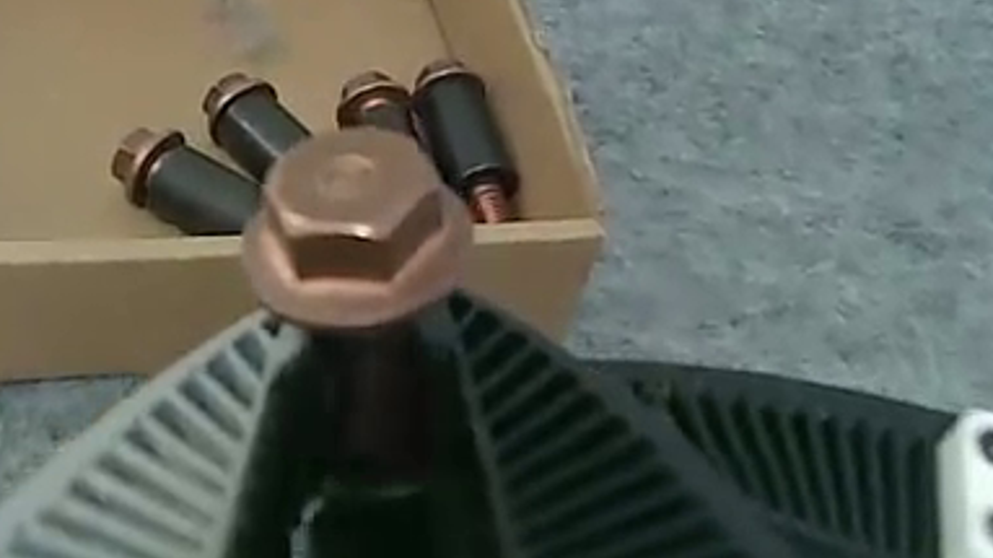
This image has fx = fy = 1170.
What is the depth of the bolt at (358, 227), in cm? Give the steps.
Real size ≈ 2.1 cm
Opposite edges: (256, 289), (440, 179)
Apparent size = sqrt((440 - 256)^2 + (289 - 179)^2) = 214 px
Depth = focal length * real size / apparent size = 1170 * 2.1 / 214 = 11.5 cm
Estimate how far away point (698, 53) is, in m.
0.401
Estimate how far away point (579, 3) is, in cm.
41.3
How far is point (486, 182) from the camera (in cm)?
31.3
